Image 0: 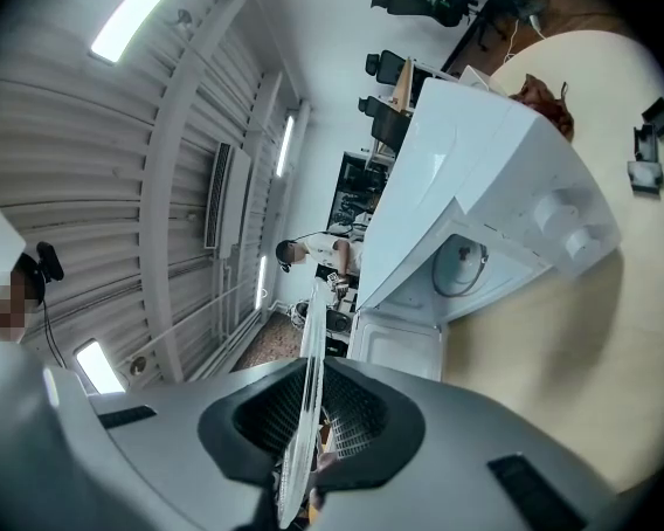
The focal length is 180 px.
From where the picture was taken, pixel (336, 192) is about 4.06 meters away.
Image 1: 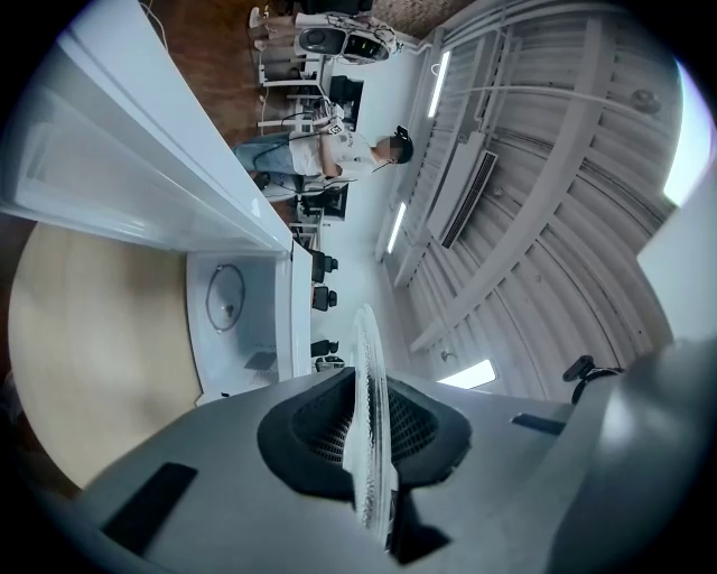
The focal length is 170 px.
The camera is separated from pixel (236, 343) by 0.43 meters.
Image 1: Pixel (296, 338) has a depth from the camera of 0.33 meters.
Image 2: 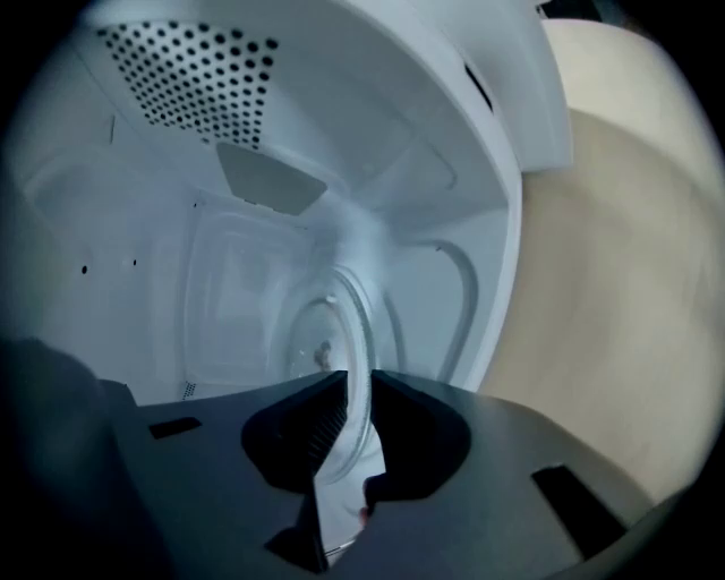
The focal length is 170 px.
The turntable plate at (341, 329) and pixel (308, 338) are 0.07 meters apart.
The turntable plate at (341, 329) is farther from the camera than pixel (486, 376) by 0.07 meters.
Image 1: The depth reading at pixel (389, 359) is 3.00 meters.
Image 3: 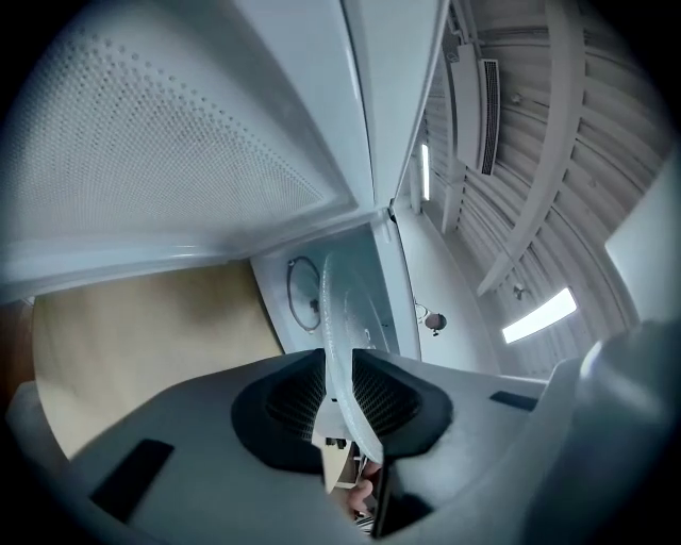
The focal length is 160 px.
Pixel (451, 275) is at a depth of 2.84 meters.
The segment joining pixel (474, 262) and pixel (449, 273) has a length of 0.60 meters.
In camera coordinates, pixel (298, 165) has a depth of 0.08 meters.
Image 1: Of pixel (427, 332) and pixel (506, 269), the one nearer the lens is pixel (506, 269).
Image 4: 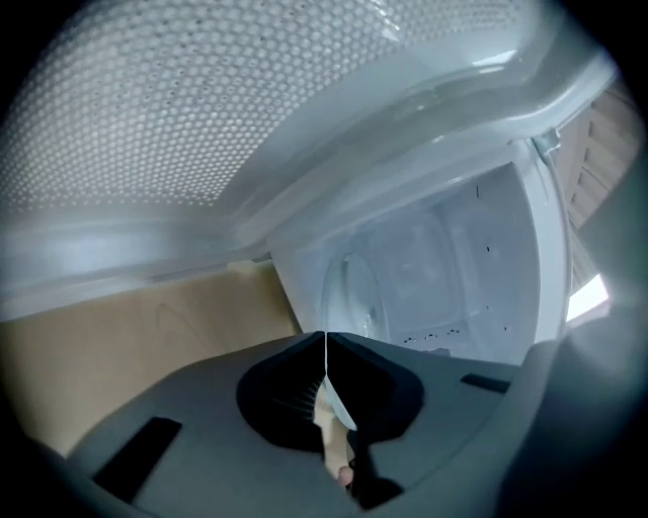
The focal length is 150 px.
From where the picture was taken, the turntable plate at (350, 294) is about 0.22 meters away.
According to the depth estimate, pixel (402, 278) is 0.33 meters from the camera.
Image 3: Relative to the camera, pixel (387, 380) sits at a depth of 0.07 meters.
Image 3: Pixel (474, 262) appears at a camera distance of 2.74 meters.
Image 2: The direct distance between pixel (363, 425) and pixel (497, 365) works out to 0.11 meters.
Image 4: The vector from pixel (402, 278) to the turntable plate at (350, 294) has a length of 0.18 meters.
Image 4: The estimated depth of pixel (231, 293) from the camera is 0.12 meters.
